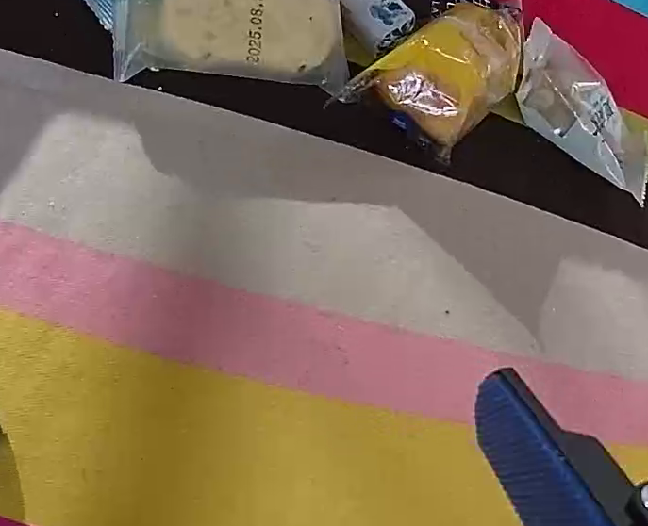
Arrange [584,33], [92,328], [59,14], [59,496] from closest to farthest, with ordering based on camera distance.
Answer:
[59,496], [92,328], [59,14], [584,33]

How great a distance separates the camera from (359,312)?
0.151 meters

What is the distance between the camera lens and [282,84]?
18.8 centimetres

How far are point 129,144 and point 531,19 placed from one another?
0.660 ft

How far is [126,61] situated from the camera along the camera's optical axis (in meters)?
0.160

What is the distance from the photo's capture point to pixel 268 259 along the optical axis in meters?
0.150

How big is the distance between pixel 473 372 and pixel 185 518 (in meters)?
0.084

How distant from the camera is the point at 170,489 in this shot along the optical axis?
112 mm

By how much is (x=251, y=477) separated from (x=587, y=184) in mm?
175

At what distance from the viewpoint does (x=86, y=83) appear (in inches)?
6.34

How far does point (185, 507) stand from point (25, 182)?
92mm

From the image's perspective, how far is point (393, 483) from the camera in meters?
0.130

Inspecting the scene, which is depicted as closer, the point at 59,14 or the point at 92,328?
the point at 92,328

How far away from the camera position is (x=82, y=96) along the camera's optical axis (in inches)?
6.23

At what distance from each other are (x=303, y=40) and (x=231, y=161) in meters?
0.047

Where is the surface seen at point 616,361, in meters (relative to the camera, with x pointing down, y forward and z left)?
(0.033, 0.173, -0.097)

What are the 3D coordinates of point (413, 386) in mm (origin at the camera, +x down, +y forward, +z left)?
(31, 145, -23)

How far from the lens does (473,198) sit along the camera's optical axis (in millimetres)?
189

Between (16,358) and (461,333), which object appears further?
(461,333)

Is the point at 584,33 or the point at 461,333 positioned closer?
the point at 461,333

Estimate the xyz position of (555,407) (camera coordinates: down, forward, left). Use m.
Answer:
(0.042, 0.156, -0.067)

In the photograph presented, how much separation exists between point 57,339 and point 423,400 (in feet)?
0.294

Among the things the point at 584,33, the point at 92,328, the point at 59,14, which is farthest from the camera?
the point at 584,33
